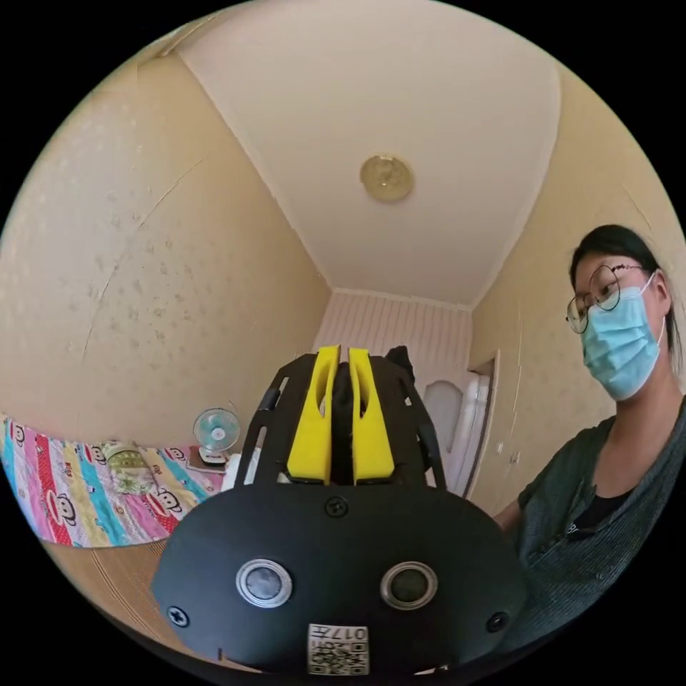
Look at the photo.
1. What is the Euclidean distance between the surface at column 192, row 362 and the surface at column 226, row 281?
0.75 m
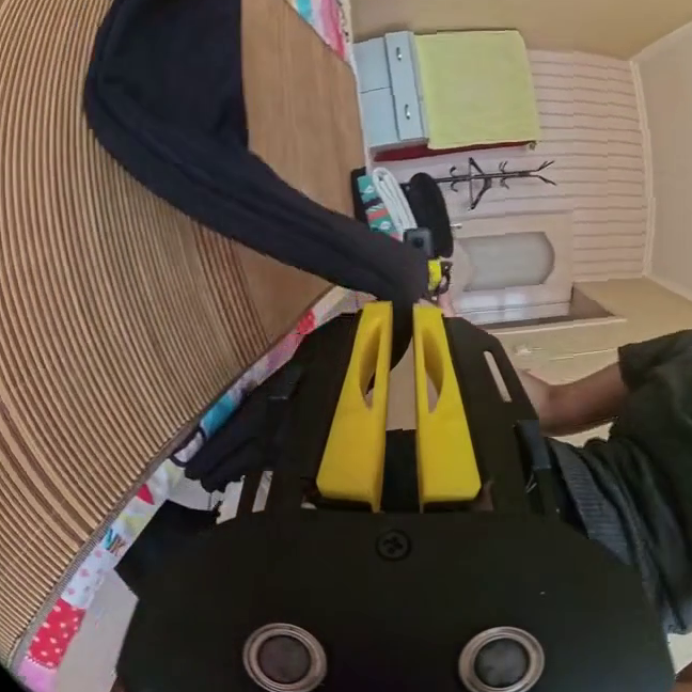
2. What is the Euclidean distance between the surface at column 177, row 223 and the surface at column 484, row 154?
2.28 m
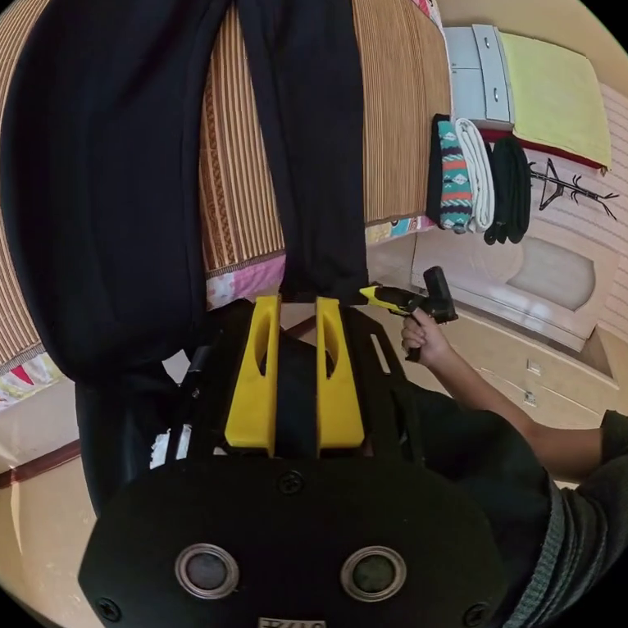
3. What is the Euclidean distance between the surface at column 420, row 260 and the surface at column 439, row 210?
1.66 m
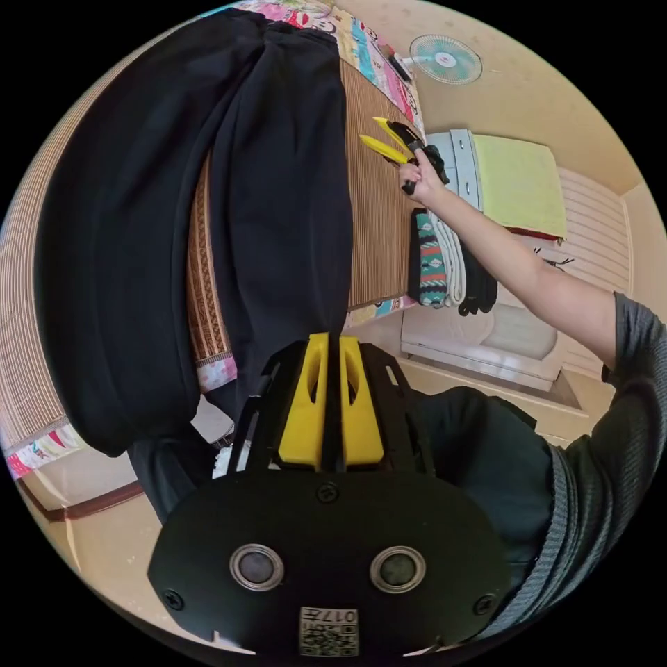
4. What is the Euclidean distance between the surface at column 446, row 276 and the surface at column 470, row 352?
1.80 m
